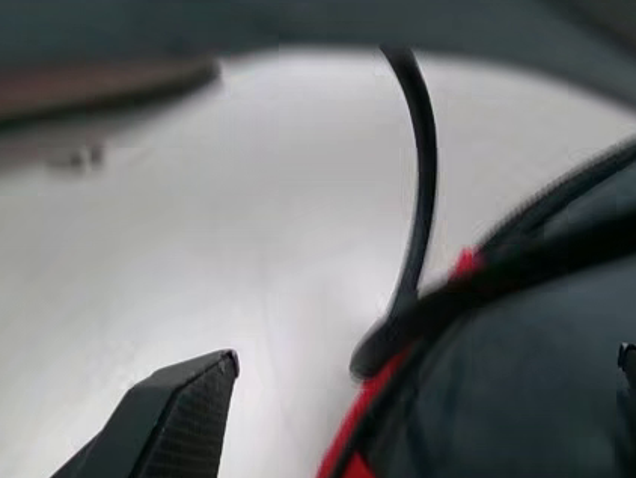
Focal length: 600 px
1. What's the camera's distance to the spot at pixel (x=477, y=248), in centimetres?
It's about 16.1 centimetres away.
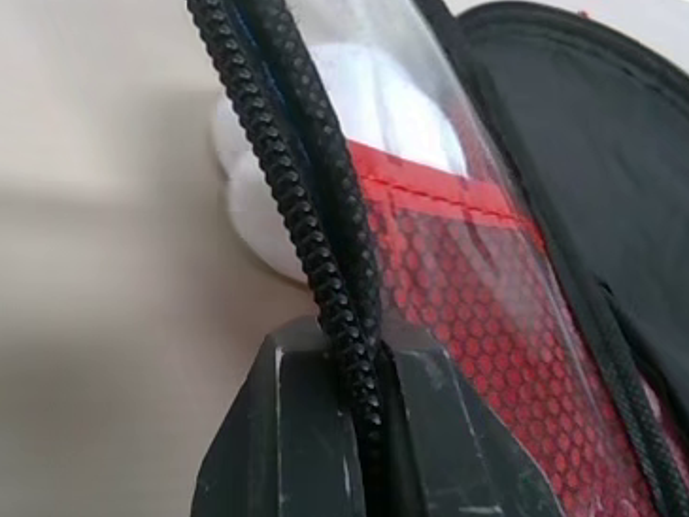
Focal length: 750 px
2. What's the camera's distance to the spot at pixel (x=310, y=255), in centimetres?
It's about 7.5 centimetres away.
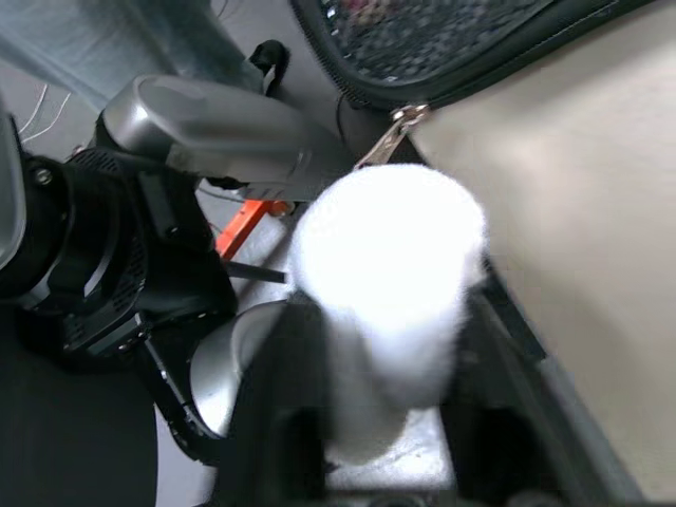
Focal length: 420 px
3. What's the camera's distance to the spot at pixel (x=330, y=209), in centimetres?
It's about 8.2 centimetres away.
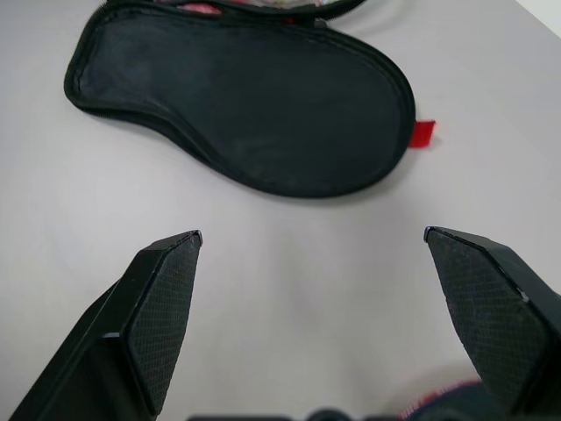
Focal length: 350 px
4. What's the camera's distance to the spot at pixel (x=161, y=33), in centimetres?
It's about 29.7 centimetres away.
